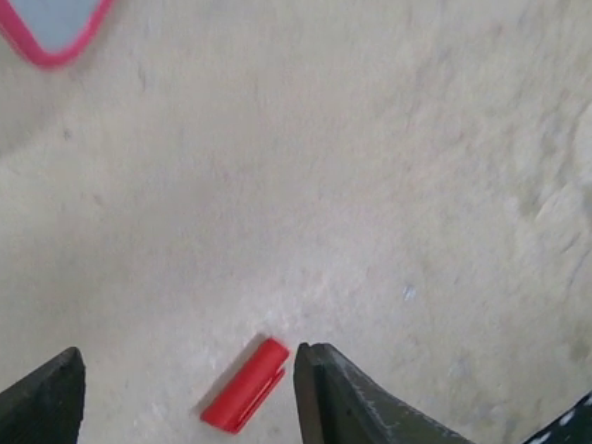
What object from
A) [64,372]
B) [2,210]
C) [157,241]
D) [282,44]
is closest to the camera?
[64,372]

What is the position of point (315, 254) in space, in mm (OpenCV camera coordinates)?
(7, 14, 250)

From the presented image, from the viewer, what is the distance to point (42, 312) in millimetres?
203

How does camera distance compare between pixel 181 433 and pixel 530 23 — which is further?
pixel 530 23

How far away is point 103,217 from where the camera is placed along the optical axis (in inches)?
8.39

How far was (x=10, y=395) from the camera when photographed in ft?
0.314

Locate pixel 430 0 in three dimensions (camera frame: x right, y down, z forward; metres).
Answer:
(0.058, -0.097, 0.277)

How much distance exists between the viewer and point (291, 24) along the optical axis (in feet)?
0.812

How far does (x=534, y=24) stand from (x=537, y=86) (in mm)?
29

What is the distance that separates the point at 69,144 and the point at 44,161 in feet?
0.035

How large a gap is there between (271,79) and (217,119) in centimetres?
2.8

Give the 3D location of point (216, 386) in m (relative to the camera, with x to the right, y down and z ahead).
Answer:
(-0.031, 0.064, 0.231)

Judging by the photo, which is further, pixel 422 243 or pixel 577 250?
pixel 577 250

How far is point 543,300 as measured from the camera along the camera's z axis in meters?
0.304

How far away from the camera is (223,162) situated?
0.767 feet

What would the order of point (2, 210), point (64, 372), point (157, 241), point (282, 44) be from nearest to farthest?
point (64, 372)
point (2, 210)
point (157, 241)
point (282, 44)

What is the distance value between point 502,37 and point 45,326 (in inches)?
9.34

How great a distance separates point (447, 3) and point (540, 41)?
0.055 meters

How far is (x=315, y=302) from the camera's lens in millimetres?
250

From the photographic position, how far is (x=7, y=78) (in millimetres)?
200

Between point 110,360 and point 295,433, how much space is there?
8.3 centimetres

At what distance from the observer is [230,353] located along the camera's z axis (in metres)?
0.234

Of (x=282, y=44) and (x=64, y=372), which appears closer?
(x=64, y=372)
